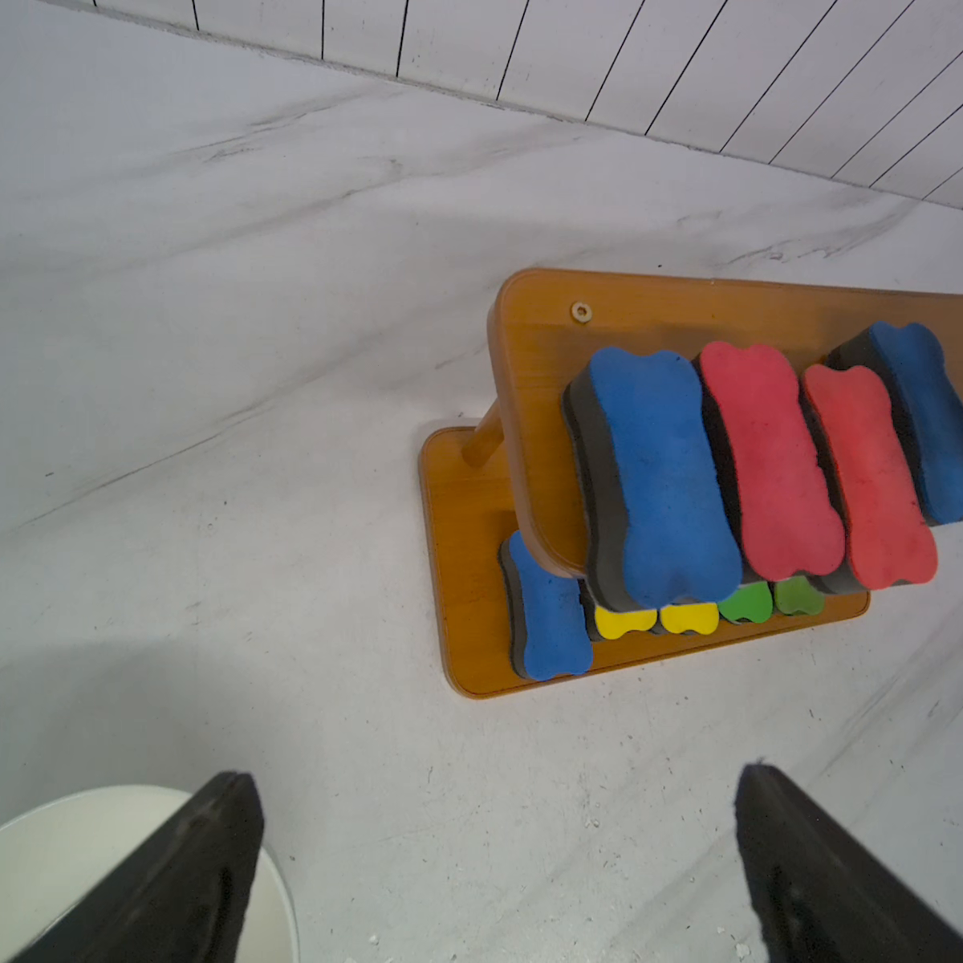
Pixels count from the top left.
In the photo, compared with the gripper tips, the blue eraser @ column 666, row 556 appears higher.
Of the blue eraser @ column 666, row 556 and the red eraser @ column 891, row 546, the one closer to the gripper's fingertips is the blue eraser.
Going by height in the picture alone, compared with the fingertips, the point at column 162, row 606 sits higher.
